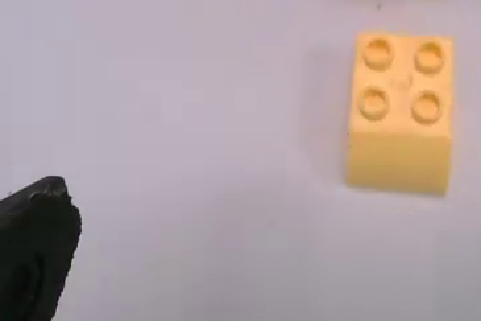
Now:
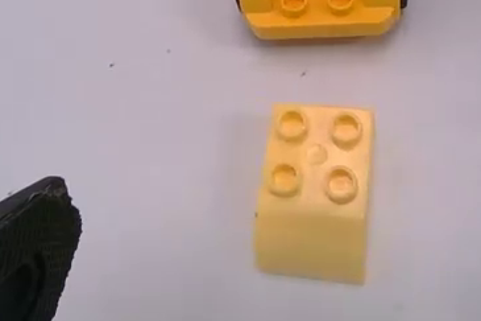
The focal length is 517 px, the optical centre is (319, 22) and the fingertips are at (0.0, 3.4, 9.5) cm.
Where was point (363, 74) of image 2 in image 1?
[437, 6]
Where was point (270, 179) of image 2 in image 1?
[361, 102]
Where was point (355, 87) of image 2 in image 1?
[430, 19]
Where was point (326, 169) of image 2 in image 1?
[413, 93]
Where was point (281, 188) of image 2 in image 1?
[371, 110]
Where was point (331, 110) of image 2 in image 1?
[416, 39]
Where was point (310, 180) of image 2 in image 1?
[398, 103]
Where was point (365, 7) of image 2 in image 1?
out of view
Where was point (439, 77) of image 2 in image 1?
out of view
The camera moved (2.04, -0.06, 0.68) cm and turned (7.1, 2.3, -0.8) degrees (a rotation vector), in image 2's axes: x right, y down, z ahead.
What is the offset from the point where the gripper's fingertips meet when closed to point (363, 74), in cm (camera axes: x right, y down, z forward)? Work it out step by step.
Match in image 1: (437, 6)
Lens distortion: small
With the camera's turn undone = (437, 6) rotated by (-7.1, -2.3, 0.8) degrees = (416, 72)
Disparity in x = 416 − 363 = 53 px
Pixels from centre = 416 − 319 = 97 px
Depth = (focal length × move right − pixels from centre × move ahead) / disparity = (517 × 2.04 − 97 × 0.68) / 53 = (1054.68 − 65.96) / 53 = 988.72 / 53 = 18.7 cm
Right of the camera = (x − centre x) × depth / focal length = (363 − 319) × 18.7 / 517 = 1.6 cm
Down from the camera = (y − centre y) × depth / focal length = (74 − 22) × 18.7 / 517 = 1.9 cm
Offset = (right, down, depth) − fingertips = (1.6, 1.9, 18.7) − (0.0, 3.4, 9.5) = (1.6, -1.5, 9.2) cm
Between the fingers? no
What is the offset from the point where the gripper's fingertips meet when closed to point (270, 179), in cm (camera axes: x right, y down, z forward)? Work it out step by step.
Match in image 1: (361, 102)
Lens distortion: small
With the camera's turn undone = (361, 102) rotated by (-7.1, -2.3, 0.8) degrees = (339, 169)
Disparity in x = 339 − 270 = 69 px
Pixels from centre = 339 − 319 = 20 px
Depth = (focal length × move right − pixels from centre × move ahead) / disparity = (517 × 2.04 − 20 × 0.68) / 69 = (1054.68 − 13.6) / 69 = 1041.08 / 69 = 15.1 cm
Right of the camera = (x − centre x) × depth / focal length = (270 − 319) × 15.1 / 517 = -1.4 cm
Down from the camera = (y − centre y) × depth / focal length = (179 − 22) × 15.1 / 517 = 4.6 cm
Offset = (right, down, depth) − fingertips = (-1.4, 4.6, 15.1) − (0.0, 3.4, 9.5) = (-1.4, 1.2, 5.6) cm
Between the fingers? no
